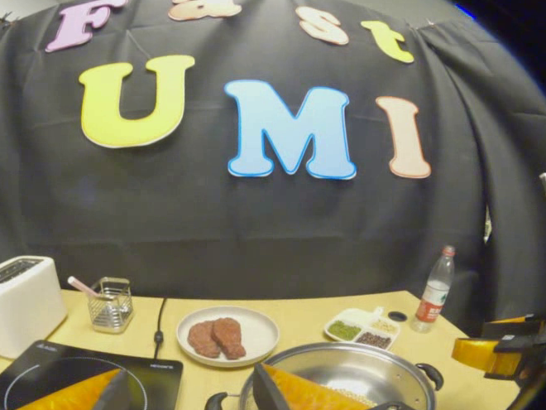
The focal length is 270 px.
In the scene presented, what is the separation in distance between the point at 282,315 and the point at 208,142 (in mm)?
537

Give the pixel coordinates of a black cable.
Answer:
[159, 332]

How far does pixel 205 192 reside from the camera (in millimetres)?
676

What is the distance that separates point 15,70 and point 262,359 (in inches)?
49.63

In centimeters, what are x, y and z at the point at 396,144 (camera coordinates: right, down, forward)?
(42.7, -23.5, 80.1)

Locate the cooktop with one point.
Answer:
[78, 376]

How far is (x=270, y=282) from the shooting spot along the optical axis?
2.361ft

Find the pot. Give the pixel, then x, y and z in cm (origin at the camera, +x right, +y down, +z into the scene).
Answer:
[375, 371], at (20.4, 29.7, 34.4)

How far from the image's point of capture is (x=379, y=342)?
1.487 feet

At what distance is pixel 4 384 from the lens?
12.6 cm

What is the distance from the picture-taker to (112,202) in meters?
0.611

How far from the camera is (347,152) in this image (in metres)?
0.761

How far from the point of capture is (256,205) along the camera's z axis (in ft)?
2.316

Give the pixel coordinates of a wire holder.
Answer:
(111, 306)

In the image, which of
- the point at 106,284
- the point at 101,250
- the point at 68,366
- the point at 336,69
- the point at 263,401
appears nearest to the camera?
the point at 263,401

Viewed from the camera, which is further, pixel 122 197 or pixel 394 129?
pixel 394 129

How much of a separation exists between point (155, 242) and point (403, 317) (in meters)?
0.725

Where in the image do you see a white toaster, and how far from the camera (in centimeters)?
(12, 306), 25.4 centimeters

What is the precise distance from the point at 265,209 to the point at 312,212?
0.134 metres

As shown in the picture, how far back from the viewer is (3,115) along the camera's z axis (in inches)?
18.82

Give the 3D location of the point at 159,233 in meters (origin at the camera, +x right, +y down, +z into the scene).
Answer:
(-0.300, 0.085, 0.651)

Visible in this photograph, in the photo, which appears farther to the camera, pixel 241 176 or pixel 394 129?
pixel 394 129
